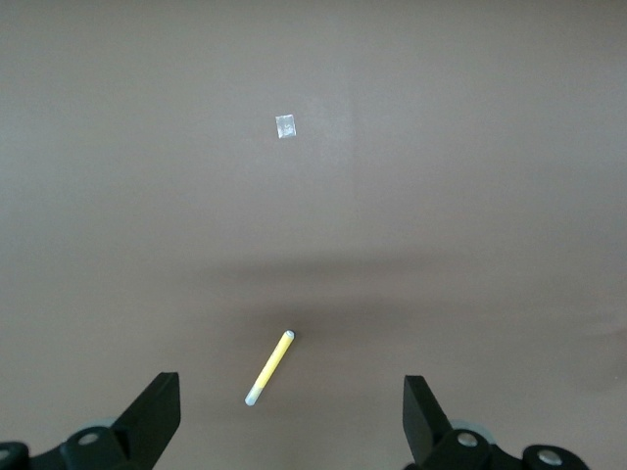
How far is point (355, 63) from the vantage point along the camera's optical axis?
1.666 feet

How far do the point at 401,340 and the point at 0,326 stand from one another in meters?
0.60

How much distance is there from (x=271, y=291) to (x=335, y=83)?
0.30 metres

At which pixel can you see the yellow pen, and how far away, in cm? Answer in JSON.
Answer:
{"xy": [269, 367], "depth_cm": 56.2}

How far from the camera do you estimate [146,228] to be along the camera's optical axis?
546 mm

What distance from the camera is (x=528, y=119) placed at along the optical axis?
1.692 feet

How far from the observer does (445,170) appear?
52.8 centimetres

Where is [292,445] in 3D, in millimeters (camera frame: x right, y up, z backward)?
(-38, -324, -594)

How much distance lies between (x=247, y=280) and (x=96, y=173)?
0.859 feet

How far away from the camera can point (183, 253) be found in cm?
55.0

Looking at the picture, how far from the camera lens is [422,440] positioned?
124 mm

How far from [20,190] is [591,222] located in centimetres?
81.7

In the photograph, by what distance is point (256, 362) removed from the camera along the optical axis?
0.57 m

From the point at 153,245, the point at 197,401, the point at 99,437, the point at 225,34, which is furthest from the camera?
the point at 197,401

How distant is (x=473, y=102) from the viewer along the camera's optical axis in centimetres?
51.3

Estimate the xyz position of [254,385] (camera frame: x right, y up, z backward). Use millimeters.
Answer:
(-93, -219, -566)

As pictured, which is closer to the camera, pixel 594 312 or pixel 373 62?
pixel 373 62

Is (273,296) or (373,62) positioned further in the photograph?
(273,296)
